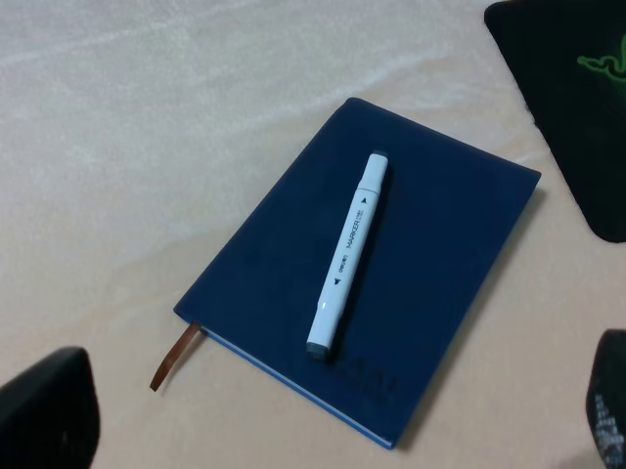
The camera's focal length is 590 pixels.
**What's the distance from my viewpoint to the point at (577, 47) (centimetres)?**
47.5

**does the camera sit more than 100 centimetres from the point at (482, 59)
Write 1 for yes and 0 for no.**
0

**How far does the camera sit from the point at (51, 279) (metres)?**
0.379

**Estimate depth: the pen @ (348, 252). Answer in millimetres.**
361

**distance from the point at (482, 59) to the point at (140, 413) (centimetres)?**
44.1

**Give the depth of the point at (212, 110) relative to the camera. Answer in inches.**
17.8

